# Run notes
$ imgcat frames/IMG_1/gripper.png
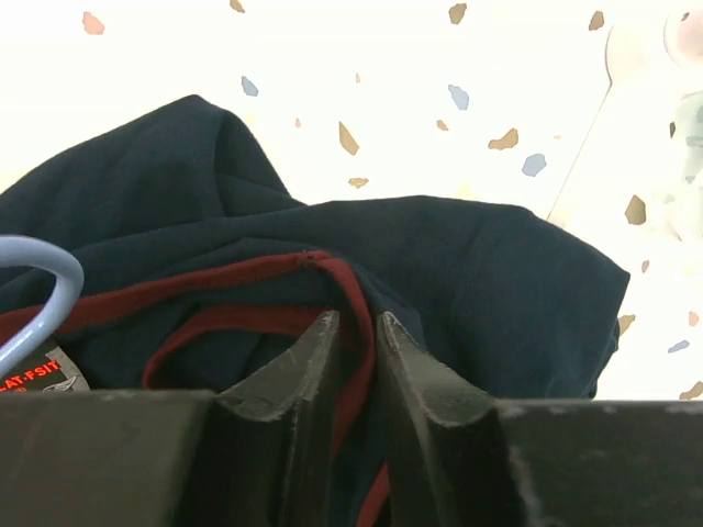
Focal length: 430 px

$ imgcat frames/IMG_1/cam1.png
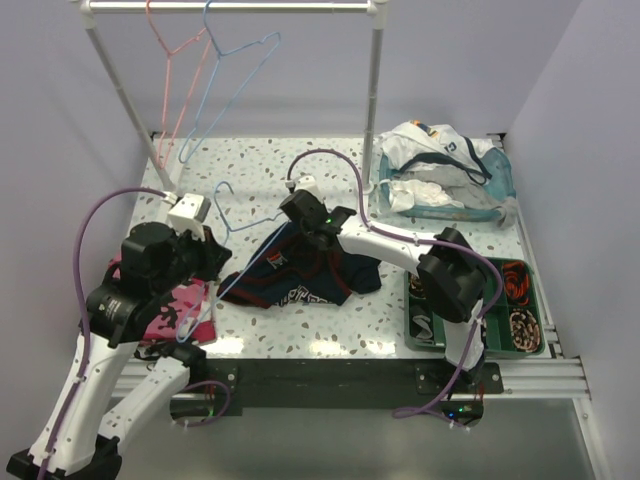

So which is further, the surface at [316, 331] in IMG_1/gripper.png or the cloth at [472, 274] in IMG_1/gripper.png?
the cloth at [472, 274] in IMG_1/gripper.png
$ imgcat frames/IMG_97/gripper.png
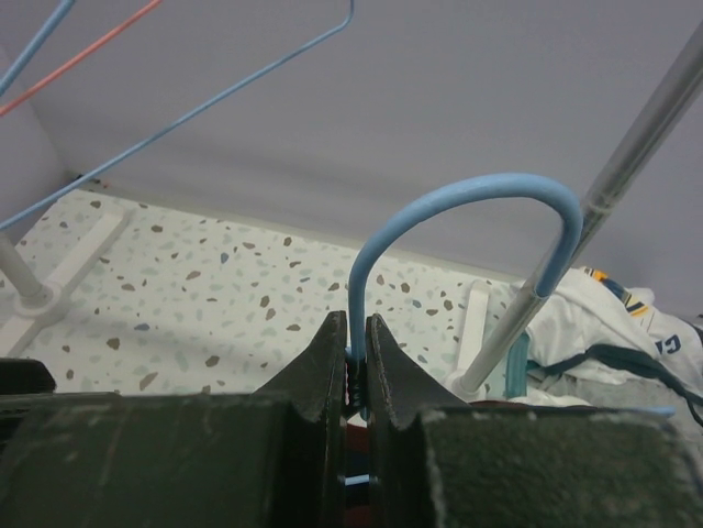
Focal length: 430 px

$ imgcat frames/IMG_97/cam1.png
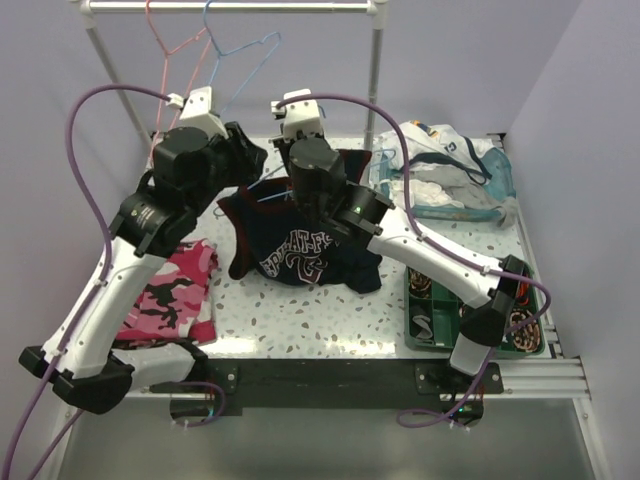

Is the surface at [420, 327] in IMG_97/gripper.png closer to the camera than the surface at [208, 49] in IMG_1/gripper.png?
no
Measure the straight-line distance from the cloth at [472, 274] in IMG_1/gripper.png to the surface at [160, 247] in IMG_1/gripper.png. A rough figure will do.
approximately 13cm
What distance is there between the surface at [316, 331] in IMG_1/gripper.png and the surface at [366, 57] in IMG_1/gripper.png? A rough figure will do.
approximately 16cm
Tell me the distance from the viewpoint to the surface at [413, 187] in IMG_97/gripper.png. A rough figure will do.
approximately 65cm
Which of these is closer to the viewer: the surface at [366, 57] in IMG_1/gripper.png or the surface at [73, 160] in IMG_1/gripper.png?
the surface at [73, 160] in IMG_1/gripper.png
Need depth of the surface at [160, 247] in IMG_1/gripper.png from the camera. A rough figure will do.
approximately 17cm
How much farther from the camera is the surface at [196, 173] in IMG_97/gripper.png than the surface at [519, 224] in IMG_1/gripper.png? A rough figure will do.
51cm
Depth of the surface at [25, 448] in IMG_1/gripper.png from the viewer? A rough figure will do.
approximately 3cm
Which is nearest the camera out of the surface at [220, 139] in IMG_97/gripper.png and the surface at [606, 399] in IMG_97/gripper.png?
the surface at [606, 399] in IMG_97/gripper.png
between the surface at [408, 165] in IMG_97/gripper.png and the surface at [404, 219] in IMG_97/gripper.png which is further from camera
the surface at [408, 165] in IMG_97/gripper.png
